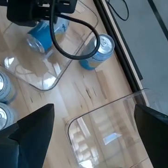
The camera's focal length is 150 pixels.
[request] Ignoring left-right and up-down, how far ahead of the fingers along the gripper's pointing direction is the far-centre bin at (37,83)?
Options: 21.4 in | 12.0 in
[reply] 12.0 in
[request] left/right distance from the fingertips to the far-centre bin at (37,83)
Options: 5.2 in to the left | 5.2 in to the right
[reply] 5.2 in to the left
